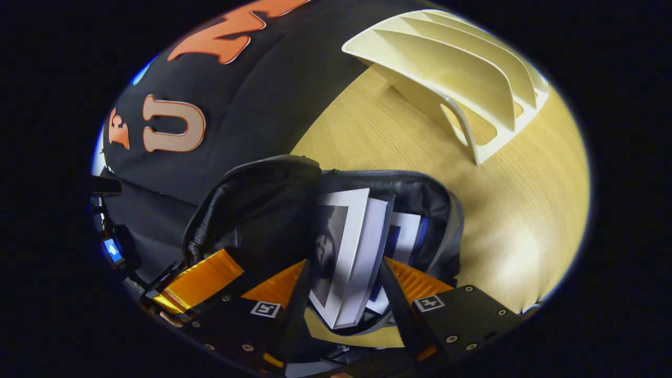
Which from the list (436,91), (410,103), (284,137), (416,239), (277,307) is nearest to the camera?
(277,307)

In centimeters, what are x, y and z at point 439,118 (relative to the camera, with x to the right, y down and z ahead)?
(13.9, -11.6, 17.7)

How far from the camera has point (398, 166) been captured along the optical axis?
0.26m

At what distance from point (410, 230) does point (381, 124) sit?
25.0 centimetres

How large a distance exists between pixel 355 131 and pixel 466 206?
305mm

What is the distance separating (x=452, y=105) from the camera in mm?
90

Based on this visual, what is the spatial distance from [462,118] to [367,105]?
323 mm

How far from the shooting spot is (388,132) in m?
0.29

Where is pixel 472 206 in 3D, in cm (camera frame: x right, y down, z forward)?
(16.6, 1.8, 15.8)

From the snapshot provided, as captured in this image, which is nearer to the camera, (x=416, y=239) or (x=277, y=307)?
(x=277, y=307)

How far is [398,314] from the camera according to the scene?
6.4cm

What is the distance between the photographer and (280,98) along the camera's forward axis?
1.434ft

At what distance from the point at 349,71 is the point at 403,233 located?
0.57m

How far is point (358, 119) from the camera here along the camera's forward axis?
1.249ft

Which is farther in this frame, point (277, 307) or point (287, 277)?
point (287, 277)

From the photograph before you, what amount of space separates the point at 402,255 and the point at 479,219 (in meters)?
0.11

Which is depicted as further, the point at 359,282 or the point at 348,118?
the point at 348,118

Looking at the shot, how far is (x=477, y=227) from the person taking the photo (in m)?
0.15

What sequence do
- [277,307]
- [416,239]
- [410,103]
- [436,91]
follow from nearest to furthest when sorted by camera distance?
[277,307] → [436,91] → [416,239] → [410,103]

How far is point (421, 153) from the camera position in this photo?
232 mm

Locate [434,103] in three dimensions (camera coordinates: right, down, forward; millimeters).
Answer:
(100, -104, 128)

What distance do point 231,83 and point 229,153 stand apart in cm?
34.5

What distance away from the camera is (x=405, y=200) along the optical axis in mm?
202
